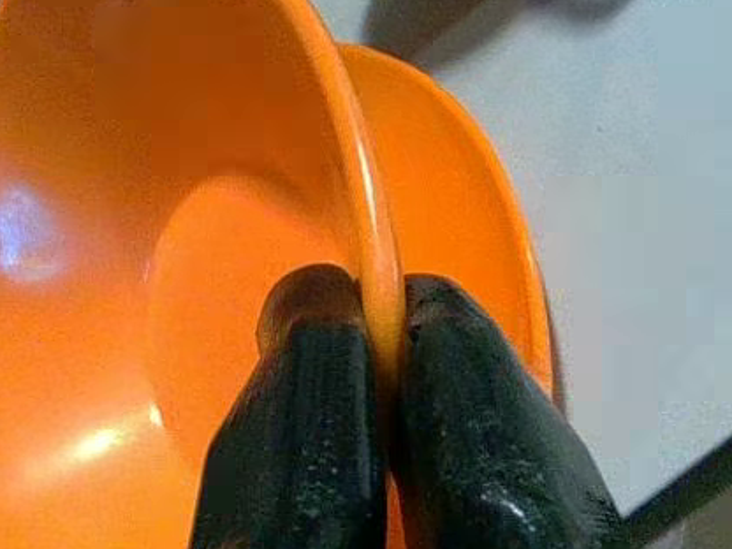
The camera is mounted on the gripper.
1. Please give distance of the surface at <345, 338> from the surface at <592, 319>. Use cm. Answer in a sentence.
The direct distance between the surface at <345, 338> and the surface at <592, 319> works out to 11.6 centimetres.
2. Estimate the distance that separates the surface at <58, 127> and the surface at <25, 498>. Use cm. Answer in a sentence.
As the crow flies, the surface at <58, 127> to the surface at <25, 498> is 10.6 centimetres.
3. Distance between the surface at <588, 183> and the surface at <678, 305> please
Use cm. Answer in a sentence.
As the crow flies, the surface at <588, 183> to the surface at <678, 305> is 4.3 centimetres.
